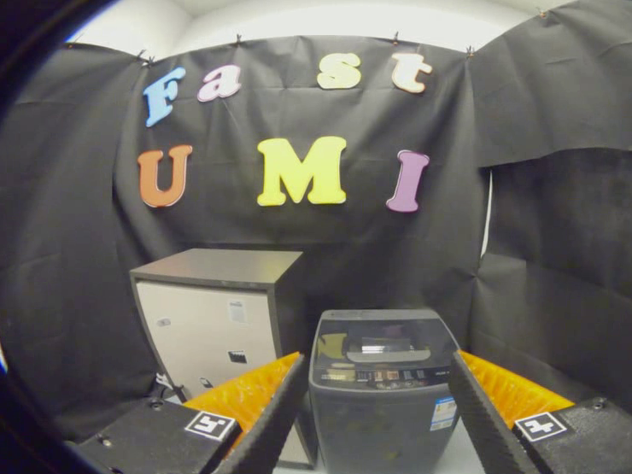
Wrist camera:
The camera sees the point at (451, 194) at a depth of 37 inches.
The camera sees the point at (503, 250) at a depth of 32 inches.
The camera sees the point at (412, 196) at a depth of 37 inches.
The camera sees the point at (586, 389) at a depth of 13 inches.
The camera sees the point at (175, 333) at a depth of 17 inches.
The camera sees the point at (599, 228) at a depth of 16 inches.
